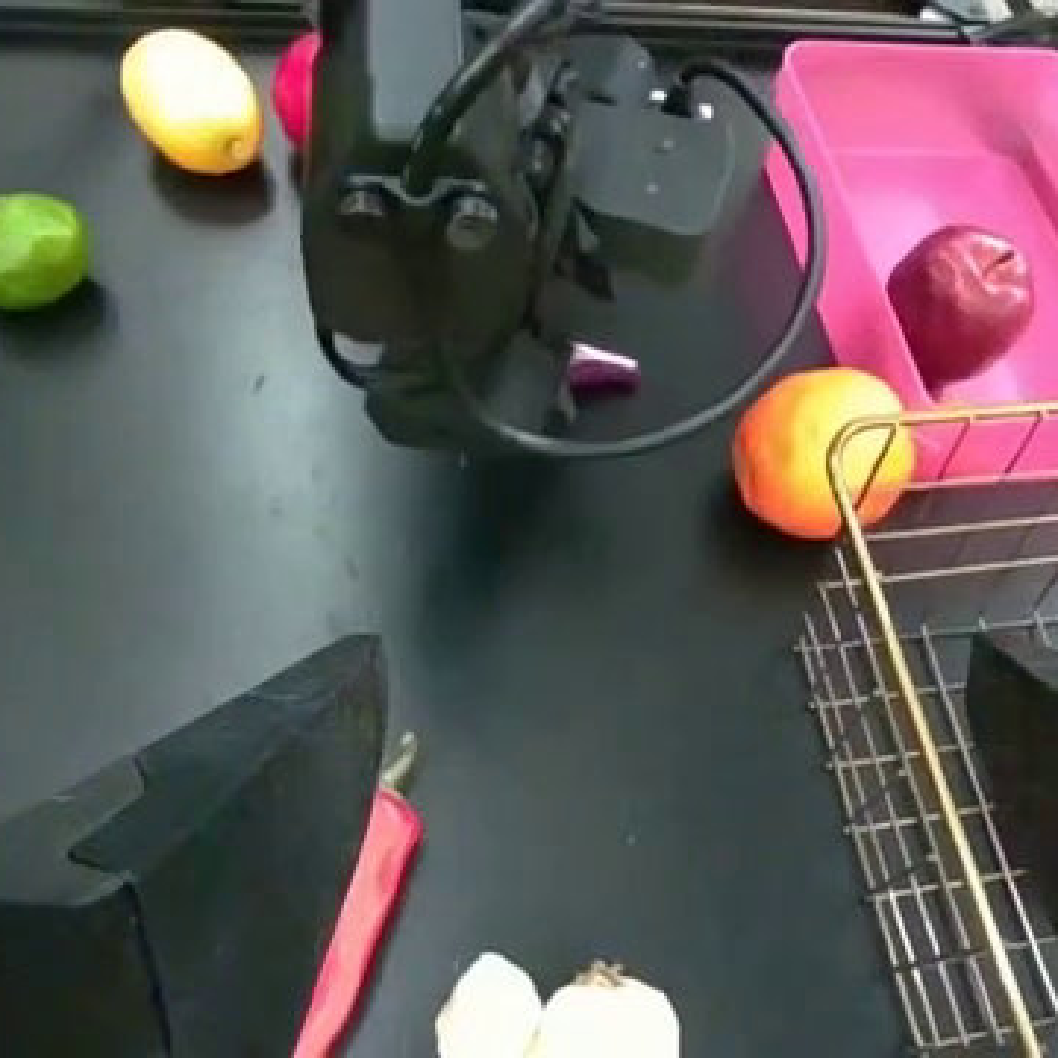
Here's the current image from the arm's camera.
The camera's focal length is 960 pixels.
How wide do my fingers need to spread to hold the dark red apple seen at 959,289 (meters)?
0.061 m
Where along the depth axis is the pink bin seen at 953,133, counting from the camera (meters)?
0.580 m
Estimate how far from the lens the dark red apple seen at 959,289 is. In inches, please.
16.8 in
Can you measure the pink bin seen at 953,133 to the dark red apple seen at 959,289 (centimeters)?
21.0 cm
